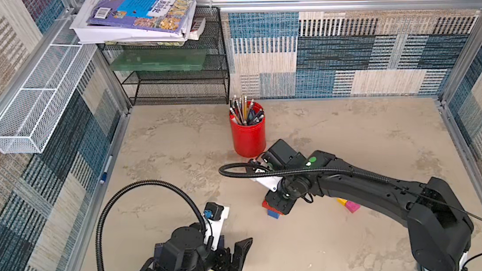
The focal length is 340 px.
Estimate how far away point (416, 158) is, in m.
1.079
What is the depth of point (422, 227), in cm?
47.9
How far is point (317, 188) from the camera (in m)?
0.634
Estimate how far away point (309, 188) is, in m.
0.649
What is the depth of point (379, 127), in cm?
116.1
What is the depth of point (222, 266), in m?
0.695
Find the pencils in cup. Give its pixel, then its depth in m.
(243, 111), 1.025 m
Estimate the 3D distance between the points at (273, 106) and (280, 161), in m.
0.533
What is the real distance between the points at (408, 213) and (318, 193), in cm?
18.8
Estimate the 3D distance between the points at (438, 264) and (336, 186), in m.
0.196
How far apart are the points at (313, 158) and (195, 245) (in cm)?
27.5
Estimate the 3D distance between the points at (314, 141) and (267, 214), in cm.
30.6
